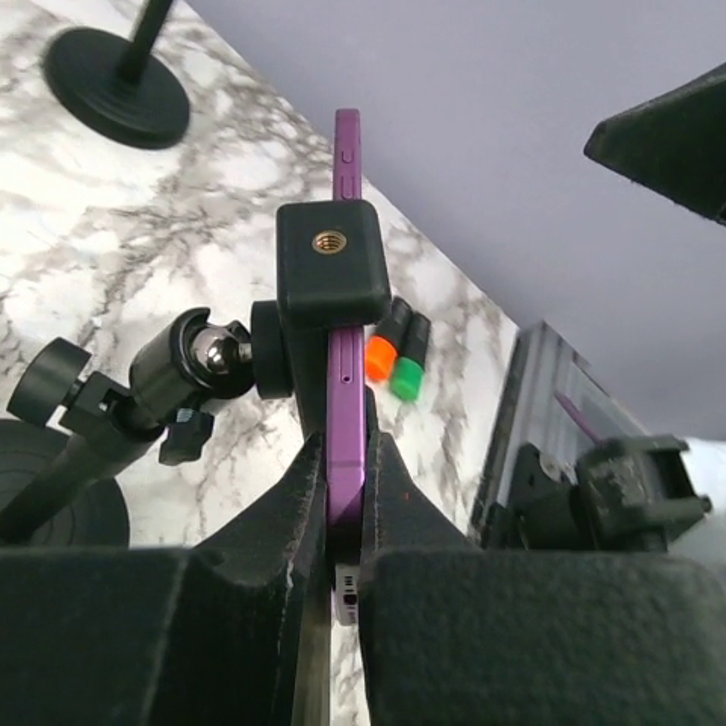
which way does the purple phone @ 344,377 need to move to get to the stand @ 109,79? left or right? left
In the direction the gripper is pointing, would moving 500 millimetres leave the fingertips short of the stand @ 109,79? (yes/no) no
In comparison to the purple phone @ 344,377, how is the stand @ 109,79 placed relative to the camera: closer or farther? farther
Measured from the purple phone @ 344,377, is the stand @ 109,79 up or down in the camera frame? up
